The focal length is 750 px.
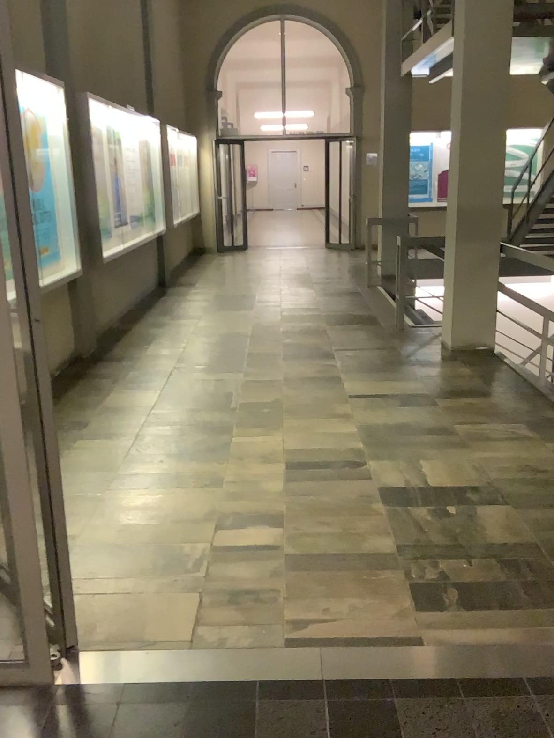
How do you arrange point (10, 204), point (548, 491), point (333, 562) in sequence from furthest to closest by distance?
1. point (548, 491)
2. point (333, 562)
3. point (10, 204)

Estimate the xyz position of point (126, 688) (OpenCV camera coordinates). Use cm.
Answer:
(-45, 95, 221)

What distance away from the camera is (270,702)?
84.5 inches

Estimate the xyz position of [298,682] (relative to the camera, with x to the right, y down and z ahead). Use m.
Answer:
(0.07, 0.94, 2.24)

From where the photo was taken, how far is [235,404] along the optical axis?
195 inches

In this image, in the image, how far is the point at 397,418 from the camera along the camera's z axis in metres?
4.63

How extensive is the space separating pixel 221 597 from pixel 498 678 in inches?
39.0

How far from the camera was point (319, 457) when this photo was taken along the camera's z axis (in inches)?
159

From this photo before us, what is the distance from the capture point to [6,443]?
2098 mm

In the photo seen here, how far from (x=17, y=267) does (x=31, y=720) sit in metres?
1.28

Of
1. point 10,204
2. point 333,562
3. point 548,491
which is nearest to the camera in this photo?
point 10,204

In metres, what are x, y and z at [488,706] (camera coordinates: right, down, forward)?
(0.60, 0.96, 2.12)

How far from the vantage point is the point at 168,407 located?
4908 mm

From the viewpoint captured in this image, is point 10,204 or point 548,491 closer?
point 10,204

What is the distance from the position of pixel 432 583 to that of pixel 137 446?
2.05m

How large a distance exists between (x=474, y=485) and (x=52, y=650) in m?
2.12

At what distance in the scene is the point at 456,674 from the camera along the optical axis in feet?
7.40

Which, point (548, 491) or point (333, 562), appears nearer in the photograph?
point (333, 562)

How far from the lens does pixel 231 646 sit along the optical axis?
2.41m

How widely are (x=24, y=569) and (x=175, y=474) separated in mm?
1714

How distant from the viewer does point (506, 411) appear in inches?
186

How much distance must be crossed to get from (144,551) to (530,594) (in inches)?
58.9
